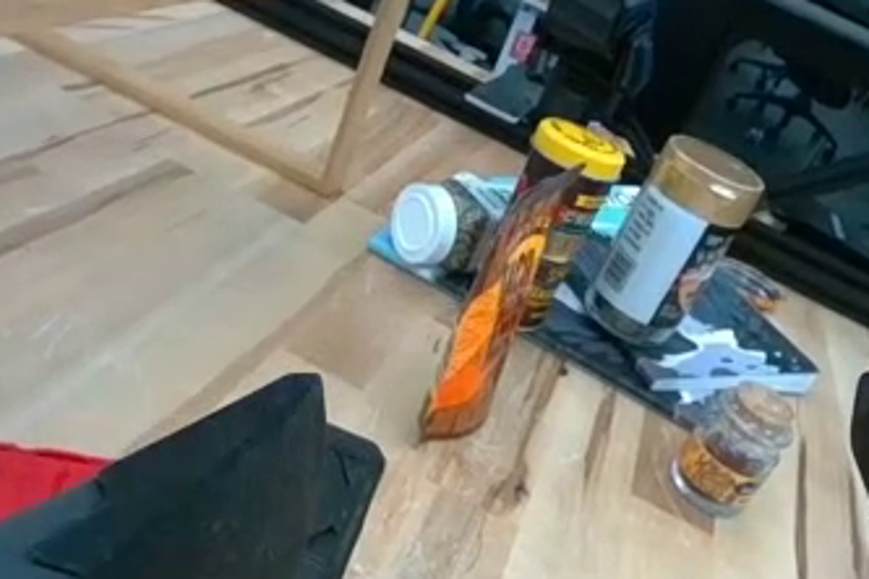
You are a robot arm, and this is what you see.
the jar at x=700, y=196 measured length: 11.6cm
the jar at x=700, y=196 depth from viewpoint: 44.1cm
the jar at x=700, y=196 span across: 5.3cm
